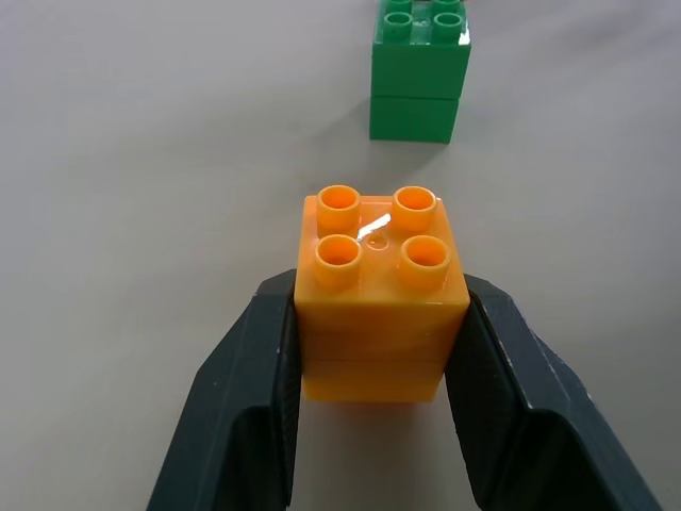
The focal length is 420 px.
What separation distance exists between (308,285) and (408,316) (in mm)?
19

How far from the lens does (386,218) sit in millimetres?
91

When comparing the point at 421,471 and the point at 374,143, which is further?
the point at 374,143

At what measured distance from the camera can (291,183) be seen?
0.152 m

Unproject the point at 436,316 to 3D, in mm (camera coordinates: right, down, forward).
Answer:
(17, 11, 76)

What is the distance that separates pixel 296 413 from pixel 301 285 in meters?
0.024

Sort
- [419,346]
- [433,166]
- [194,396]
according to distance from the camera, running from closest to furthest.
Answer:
[194,396] → [419,346] → [433,166]

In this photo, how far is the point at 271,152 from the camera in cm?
16.4

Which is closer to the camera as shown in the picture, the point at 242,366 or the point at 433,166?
the point at 242,366

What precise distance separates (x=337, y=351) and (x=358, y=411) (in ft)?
0.045

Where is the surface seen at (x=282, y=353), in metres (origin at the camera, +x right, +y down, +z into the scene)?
(-0.009, 0.015, 0.066)

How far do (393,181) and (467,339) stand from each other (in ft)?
0.278

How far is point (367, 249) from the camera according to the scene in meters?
0.083

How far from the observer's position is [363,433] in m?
0.084

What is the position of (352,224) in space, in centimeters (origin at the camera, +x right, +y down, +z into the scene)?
(0.3, -0.7, 8.7)

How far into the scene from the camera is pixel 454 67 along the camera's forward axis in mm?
138

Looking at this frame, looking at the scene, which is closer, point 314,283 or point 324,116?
point 314,283

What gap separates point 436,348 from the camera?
0.083 m

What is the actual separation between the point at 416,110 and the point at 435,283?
9.8 cm

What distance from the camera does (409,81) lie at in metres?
0.144

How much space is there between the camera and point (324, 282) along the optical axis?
7.5cm

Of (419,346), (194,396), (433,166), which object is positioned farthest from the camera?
(433,166)
